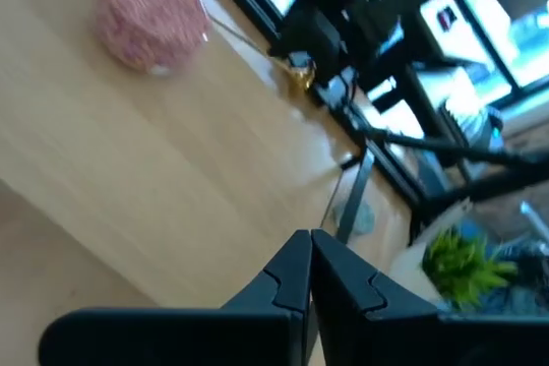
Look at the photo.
Would the tool's pointing direction hit within 3.6 cm of the thin black bar at 348,219?
[a] Yes
[b] No
[b]

how much further does the gripper need to advance to be level with the thin black bar at 348,219
[a] 11.5 cm
[b] 22.8 cm
[a]

